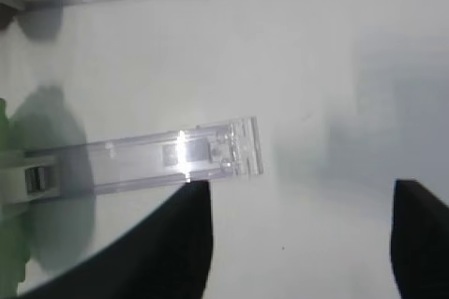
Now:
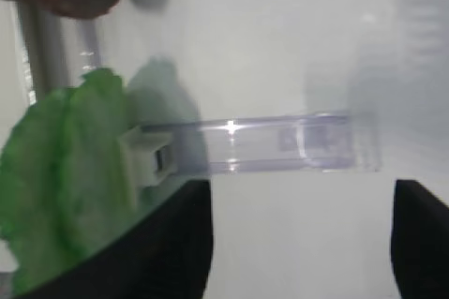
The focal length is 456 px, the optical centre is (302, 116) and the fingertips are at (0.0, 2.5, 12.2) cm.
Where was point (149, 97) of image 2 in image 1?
[36, 123]
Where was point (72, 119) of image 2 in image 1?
out of view
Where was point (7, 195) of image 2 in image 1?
out of view
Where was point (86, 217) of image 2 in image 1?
out of view
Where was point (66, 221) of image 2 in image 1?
out of view
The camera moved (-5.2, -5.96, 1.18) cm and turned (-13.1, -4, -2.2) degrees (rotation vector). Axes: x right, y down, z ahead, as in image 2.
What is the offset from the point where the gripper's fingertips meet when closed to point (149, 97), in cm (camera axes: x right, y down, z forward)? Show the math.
Match in image 1: (36, 123)
Lens distortion: small
Without the rotation = (36, 123) rotated by (13.1, 4, 2.2) degrees = (73, 9)
Parallax in y = 9 - 97 = -88 px
Pixels from centre = 9 - 116 = -107 px
Depth = (focal length × move down - pixels from centre × move ahead) / parallax = (456 × (-5.96) - (-107) × 1.18) / (-88) = (-2717.76 - (-126.26)) / (-88) = -2591.5 / (-88) = 29.4 cm
Right of the camera = (x - centre x) × depth / focal length = (149 - 302) × 29.4 / 456 = -9.9 cm
Down from the camera = (y - centre y) × depth / focal length = (97 - 116) × 29.4 / 456 = -1.2 cm
From the fingertips = (right, down, depth) - fingertips = (-9.9, -1.2, 29.4) - (0.0, 2.5, 12.2) = (-9.9, -3.7, 17.2) cm
Between the fingers? no
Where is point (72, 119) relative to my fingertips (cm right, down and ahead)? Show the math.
Match in image 1: out of view, so can't triangulate
Depth by eye ≈ 21.1 cm
Right of the camera ≈ -10.5 cm
Down from the camera ≈ 0.2 cm
From the fingertips = (right, down, depth) - fingertips = (-10.5, 0.2, 21.1) - (0.0, 2.5, 12.2) = (-10.5, -2.3, 8.9) cm
Between the fingers? no
